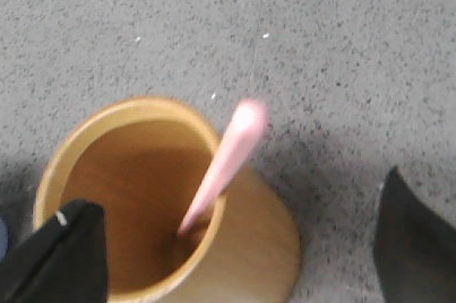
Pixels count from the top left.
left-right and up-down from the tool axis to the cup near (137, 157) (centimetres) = left: 4.6, down: 5.5
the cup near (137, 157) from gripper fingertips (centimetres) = 15.5
